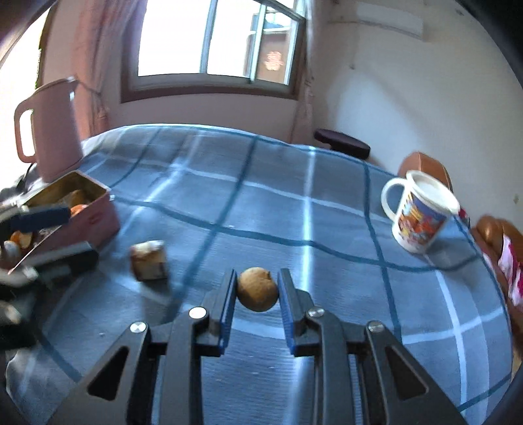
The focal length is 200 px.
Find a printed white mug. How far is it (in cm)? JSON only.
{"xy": [418, 215], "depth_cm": 20.0}
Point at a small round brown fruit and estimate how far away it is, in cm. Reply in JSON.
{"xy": [258, 294], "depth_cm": 10.6}
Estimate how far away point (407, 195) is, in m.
0.216
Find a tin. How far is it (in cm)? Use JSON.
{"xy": [94, 219], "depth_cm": 16.1}
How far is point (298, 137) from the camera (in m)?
2.214
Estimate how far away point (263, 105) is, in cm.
165.7
